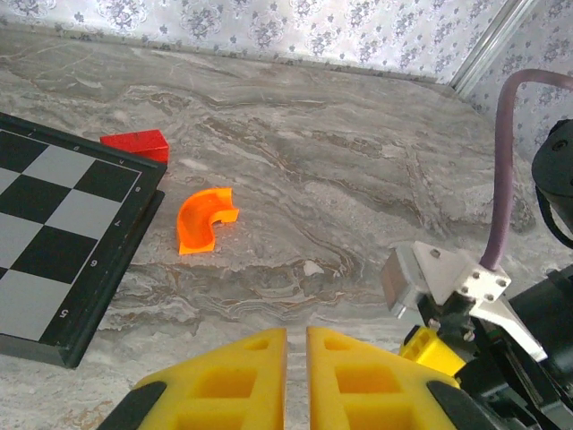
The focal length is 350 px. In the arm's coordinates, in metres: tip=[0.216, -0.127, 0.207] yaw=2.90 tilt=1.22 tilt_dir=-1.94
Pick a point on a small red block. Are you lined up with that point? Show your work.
Small red block: at (148, 143)
Where the gripper would land if it went straight down: below the picture
Offset right in the picture ≈ -0.106 m
Offset up in the picture ≈ 0.261 m
Picture right, in the arm's axes = (cos(yaw), sin(yaw)) = (cos(2.90), sin(2.90)) = (-0.971, 0.239)
Picture up, in the arm's axes = (-sin(yaw), cos(yaw)) = (-0.239, -0.971)
Move = offset right · picture right + offset up · picture up = -0.106 · (-0.971, 0.239) + 0.261 · (-0.239, -0.971) = (0.041, -0.279) m
New position = tip + move = (0.216, -0.127) + (0.041, -0.279) = (0.257, -0.406) m
Distance to move = √(0.041² + (-0.279)²) = 0.282 m
Lined up (within 0.02 m)? 0.282 ≥ 0.02, so no
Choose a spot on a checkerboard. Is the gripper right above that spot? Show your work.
Checkerboard: at (76, 194)
Where the gripper would land if it went straight down: below the picture
Offset right in the picture ≈ -0.137 m
Offset up in the picture ≈ 0.166 m
Picture right, in the arm's axes = (cos(yaw), sin(yaw)) = (cos(2.90), sin(2.90)) = (-0.971, 0.239)
Picture up, in the arm's axes = (-sin(yaw), cos(yaw)) = (-0.239, -0.971)
Move = offset right · picture right + offset up · picture up = -0.137 · (-0.971, 0.239) + 0.166 · (-0.239, -0.971) = (0.093, -0.194) m
New position = tip + move = (0.216, -0.127) + (0.093, -0.194) = (0.309, -0.321) m
Distance to move = √(0.093² + (-0.194)²) = 0.215 m
Lined up (within 0.02 m)? 0.215 ≥ 0.02, so no
